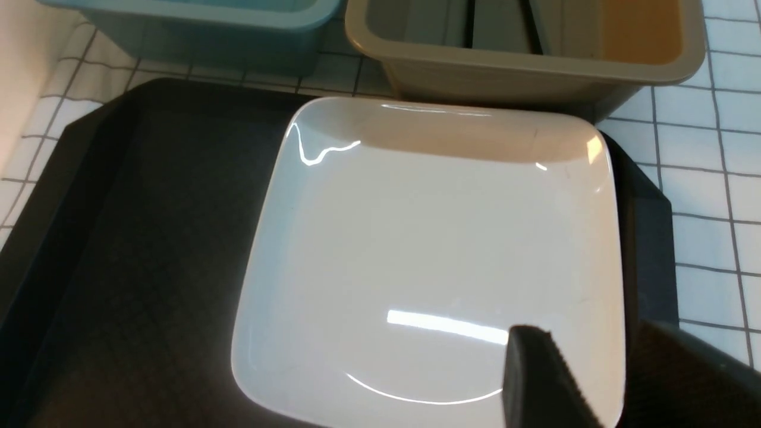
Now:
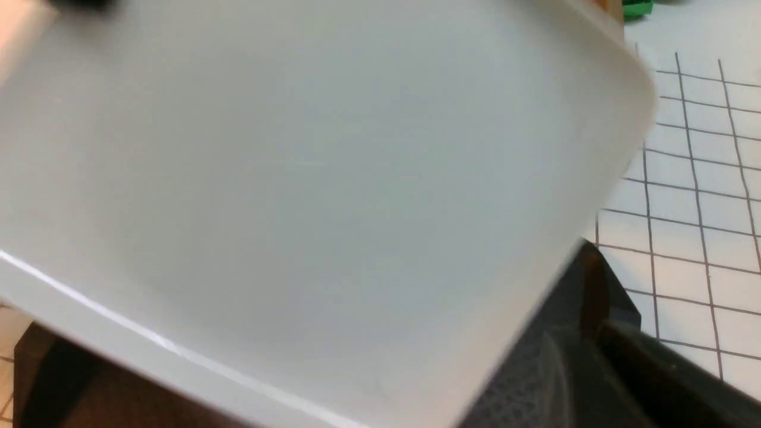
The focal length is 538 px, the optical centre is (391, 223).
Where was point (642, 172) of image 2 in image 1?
[708, 77]
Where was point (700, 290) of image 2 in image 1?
out of view
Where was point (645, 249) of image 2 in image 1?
[718, 167]
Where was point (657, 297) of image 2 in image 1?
[736, 222]
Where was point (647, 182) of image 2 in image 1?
[714, 88]
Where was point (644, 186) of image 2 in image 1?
[711, 93]
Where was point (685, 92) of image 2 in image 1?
out of view
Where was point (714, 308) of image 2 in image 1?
out of view
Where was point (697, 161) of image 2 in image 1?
out of view
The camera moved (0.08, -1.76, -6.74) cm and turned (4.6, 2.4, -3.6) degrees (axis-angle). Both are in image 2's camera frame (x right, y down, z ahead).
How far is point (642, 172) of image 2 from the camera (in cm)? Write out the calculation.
In image 1: (708, 77)
Lens distortion: small
Without the rotation = (708, 77) rotated by (-4.6, -2.4, 3.6) degrees = (680, 144)
Shift in x = 680 - 642 = 38 px
Pixels from centre = 680 - 391 = 289 px
Depth = (focal length * move right - pixels from centre * move ahead) / shift = (538 * 0.08 - 289 * (-6.74)) / 38 = (43.04 - (-1947.86)) / 38 = 1990.9 / 38 = 52.4 cm
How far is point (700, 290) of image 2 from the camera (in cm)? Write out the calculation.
In image 1: out of view, so can't triangulate
Depth by eye: about 46.7 cm
